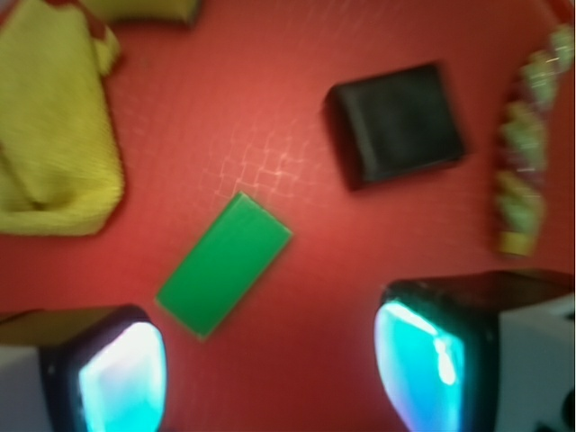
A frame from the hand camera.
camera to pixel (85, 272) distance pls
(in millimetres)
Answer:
143 millimetres
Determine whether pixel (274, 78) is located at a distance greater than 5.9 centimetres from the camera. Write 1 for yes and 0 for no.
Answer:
1
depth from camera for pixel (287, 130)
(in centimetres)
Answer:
14 centimetres
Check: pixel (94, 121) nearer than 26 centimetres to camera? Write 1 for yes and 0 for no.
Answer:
1
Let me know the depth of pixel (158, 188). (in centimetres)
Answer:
14 centimetres
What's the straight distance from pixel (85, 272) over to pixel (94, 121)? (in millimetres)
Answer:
73 millimetres
